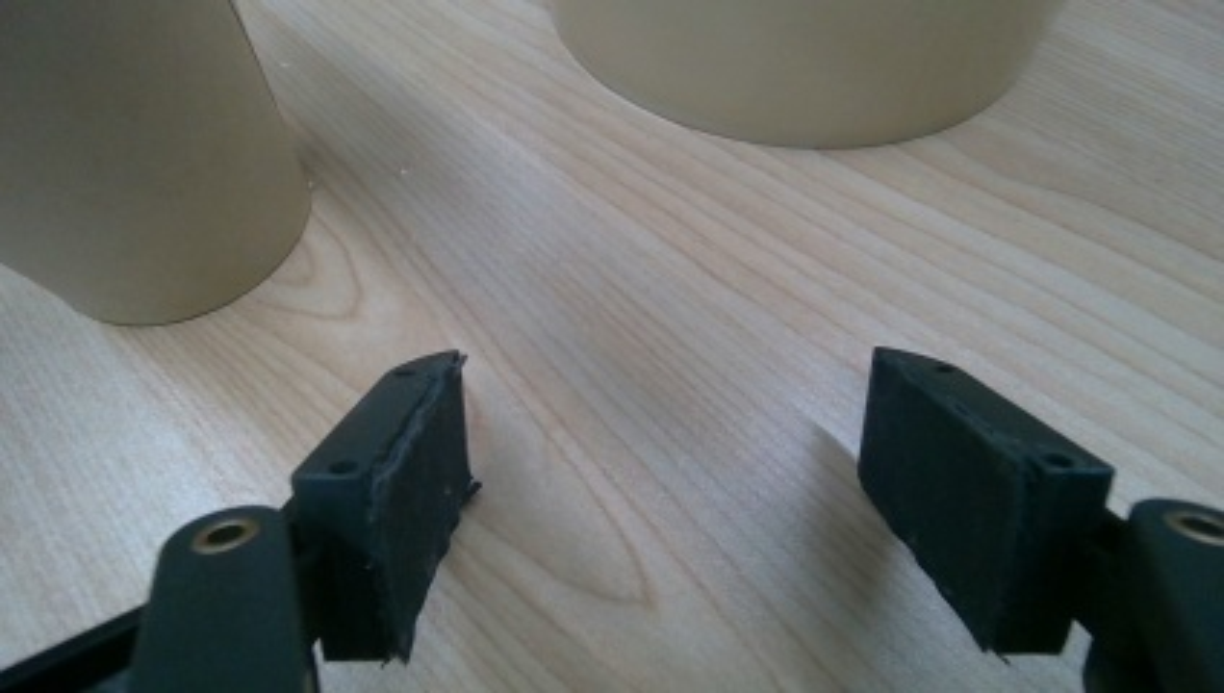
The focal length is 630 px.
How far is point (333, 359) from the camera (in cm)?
11.7
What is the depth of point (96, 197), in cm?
9.5
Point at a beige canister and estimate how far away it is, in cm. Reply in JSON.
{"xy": [801, 73], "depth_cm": 12.9}
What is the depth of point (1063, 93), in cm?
15.5
